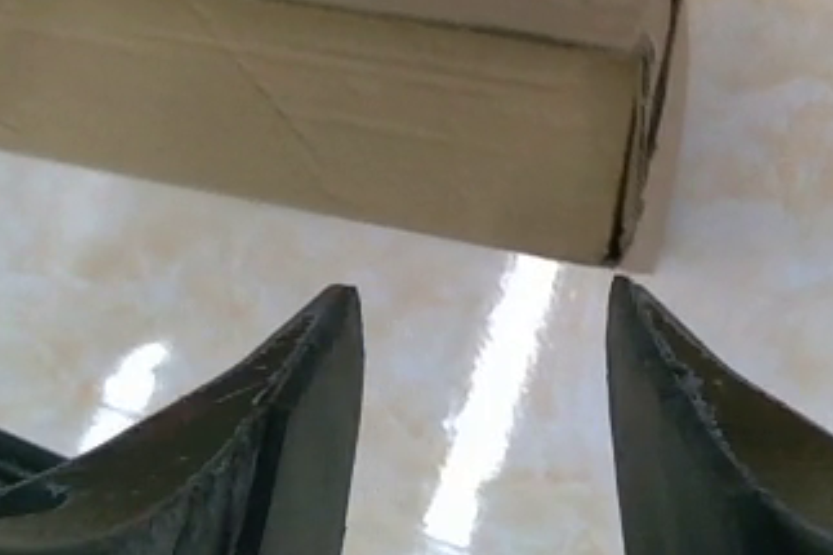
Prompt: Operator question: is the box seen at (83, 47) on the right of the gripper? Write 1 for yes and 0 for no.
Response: 0

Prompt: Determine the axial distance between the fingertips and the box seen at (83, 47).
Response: Still 0.079 m.

